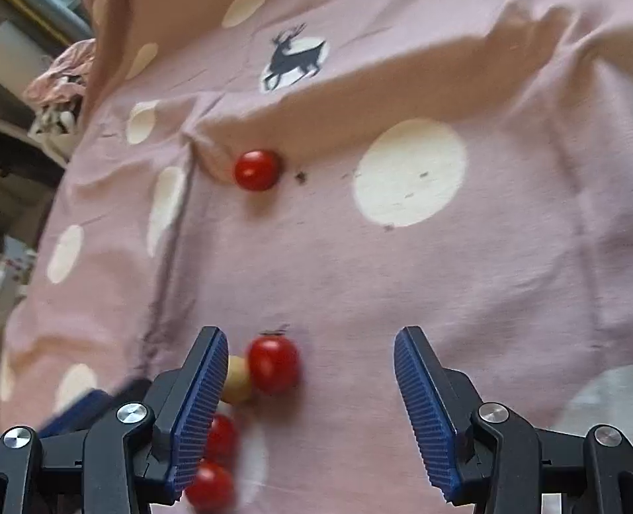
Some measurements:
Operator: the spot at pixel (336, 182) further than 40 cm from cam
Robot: No
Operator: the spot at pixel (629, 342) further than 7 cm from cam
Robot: Yes
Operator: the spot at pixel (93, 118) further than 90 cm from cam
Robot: No
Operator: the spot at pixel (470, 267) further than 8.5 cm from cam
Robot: Yes
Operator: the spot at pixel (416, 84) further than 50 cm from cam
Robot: No
